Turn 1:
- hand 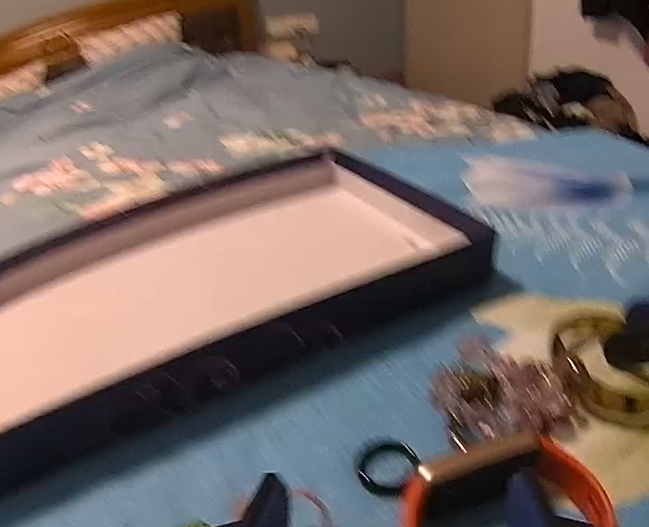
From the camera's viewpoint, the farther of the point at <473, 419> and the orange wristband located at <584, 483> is the point at <473, 419>.
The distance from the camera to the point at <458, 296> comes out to 24.5 centimeters.
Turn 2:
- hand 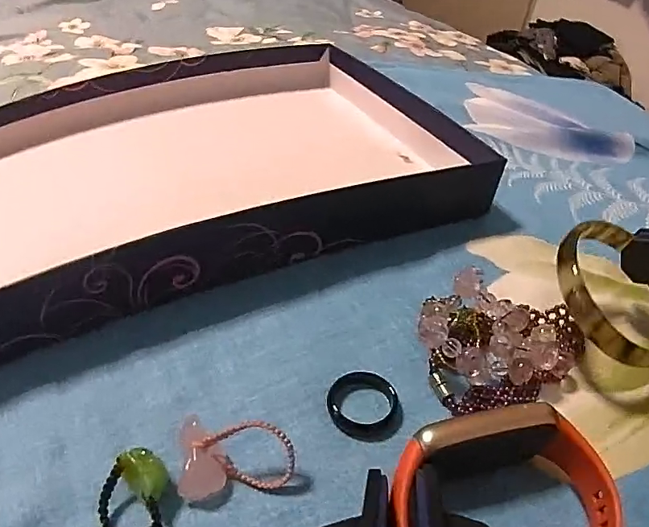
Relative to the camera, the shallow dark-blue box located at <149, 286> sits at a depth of 17.0 centimeters.
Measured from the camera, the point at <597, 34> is 142.5 centimeters away.
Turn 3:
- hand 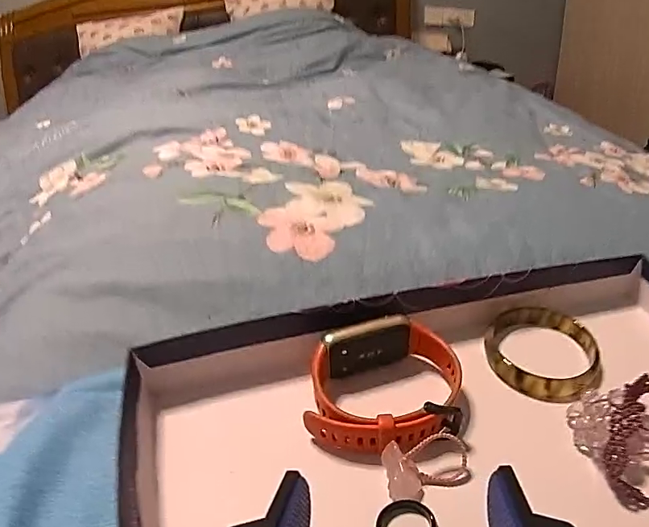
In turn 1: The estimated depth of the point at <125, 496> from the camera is 15.8 centimeters.
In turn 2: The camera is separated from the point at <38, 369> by 15.0 centimeters.
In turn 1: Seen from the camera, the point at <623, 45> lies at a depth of 142.6 centimeters.
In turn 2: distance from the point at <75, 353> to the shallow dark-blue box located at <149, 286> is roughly 3.6 centimeters
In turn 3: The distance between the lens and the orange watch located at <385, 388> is 22.4 centimeters.
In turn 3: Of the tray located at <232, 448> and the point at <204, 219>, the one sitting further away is the point at <204, 219>.
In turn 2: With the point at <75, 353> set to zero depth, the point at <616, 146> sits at 18.8 centimeters.
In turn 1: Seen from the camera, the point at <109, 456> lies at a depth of 17.6 centimeters.
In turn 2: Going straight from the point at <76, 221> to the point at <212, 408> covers 12.6 centimeters.
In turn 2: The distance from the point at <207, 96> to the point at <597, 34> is 165.6 centimeters.
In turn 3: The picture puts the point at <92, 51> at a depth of 168.2 centimeters.
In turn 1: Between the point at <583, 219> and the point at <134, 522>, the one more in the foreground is the point at <134, 522>.
